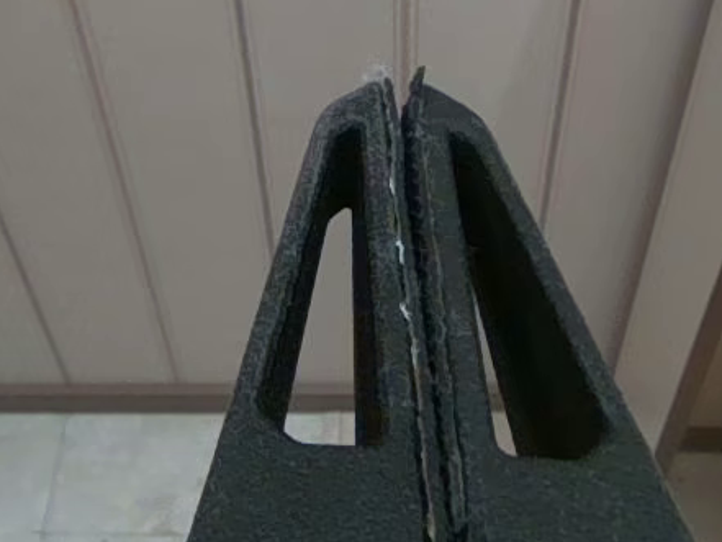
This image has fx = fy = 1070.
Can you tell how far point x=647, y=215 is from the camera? 913 mm.
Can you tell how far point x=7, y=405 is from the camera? 1131 mm.
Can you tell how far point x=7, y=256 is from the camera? 955 mm.
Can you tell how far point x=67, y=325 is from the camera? 1040 mm.
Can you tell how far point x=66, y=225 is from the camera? 920 mm.
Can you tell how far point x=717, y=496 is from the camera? 1085 mm.
